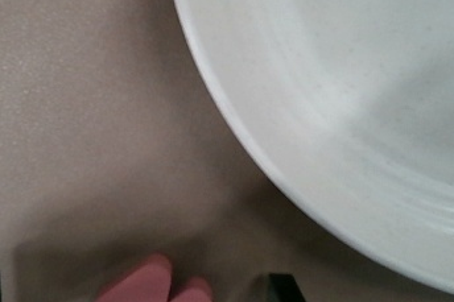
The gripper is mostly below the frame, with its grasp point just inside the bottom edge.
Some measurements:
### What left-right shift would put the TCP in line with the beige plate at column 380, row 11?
right 6.5 cm

